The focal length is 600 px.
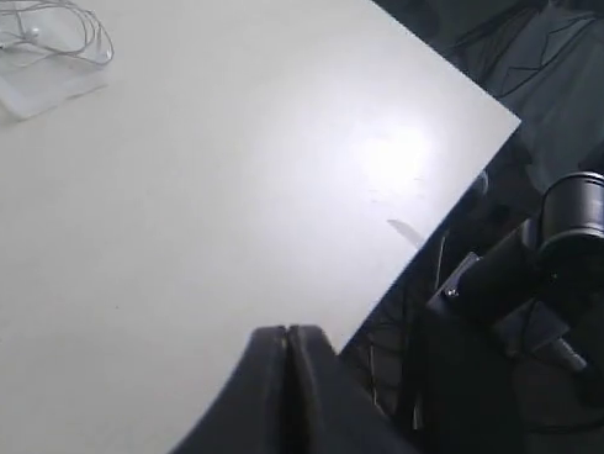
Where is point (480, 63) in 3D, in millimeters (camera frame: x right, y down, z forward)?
(636, -585, 2190)

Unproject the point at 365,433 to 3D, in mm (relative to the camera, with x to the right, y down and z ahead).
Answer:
(8, 27, 80)

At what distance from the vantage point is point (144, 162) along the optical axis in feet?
1.820

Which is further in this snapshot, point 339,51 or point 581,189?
point 339,51

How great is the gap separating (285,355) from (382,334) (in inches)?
58.78

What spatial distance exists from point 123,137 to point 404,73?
0.448 m

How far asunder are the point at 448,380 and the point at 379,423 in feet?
1.532

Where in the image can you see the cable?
[36,30]

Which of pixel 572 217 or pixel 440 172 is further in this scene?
pixel 440 172

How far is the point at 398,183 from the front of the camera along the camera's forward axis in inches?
27.47

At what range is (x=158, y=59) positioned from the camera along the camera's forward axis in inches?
25.56

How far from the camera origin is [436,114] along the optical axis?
0.825 m

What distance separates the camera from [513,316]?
0.559 metres

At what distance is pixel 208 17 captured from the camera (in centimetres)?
73.7

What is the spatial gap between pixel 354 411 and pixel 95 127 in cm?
52.3

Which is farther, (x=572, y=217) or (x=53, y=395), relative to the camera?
(x=572, y=217)

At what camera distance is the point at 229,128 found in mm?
631

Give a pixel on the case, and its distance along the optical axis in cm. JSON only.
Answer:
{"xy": [43, 88], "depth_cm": 55.5}

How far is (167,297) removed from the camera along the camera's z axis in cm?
48.1
